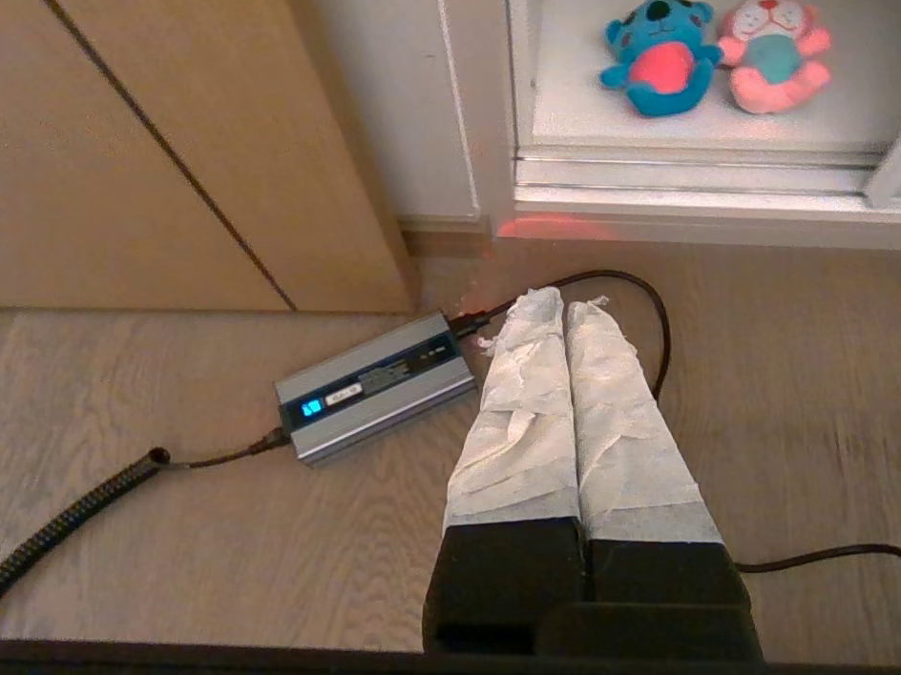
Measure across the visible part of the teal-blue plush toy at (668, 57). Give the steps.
Real size ≈ 14.7 cm
Opposite edges: (612, 50), (716, 63)
Size in the image = √((716 − 612)² + (63 − 50)²) = 105 px
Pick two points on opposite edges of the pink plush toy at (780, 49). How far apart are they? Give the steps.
Real size ≈ 12.6 cm
Opposite edges: (732, 66), (829, 34)
Size in the image = √((829 − 732)² + (66 − 34)²) = 102 px
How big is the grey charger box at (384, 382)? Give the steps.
Real size ≈ 22.9 cm
Opposite edges: (283, 428), (460, 349)
Size in the image = √((460 − 283)² + (428 − 349)²) = 194 px
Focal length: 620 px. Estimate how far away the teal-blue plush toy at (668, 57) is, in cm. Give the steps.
Distance = focal length × real size ÷ size in the image = 620 × 14.7 ÷ 105 = 86.8 cm
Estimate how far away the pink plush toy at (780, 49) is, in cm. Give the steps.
Distance = focal length × real size ÷ size in the image = 620 × 12.6 ÷ 102 = 76.6 cm
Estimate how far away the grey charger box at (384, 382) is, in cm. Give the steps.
Distance = focal length × real size ÷ size in the image = 620 × 22.9 ÷ 194 = 73.2 cm
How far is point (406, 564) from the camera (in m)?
0.714
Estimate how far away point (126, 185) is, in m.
0.587
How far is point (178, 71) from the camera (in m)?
0.458
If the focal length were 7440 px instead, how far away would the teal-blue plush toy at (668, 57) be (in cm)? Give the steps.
Distance = focal length × real size ÷ size in the image = 7440 × 14.7 ÷ 105 = 1041.6 cm
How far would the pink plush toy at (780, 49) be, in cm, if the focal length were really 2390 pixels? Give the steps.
Distance = focal length × real size ÷ size in the image = 2390 × 12.6 ÷ 102 = 295.2 cm
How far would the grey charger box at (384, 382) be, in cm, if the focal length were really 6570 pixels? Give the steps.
Distance = focal length × real size ÷ size in the image = 6570 × 22.9 ÷ 194 = 775.5 cm
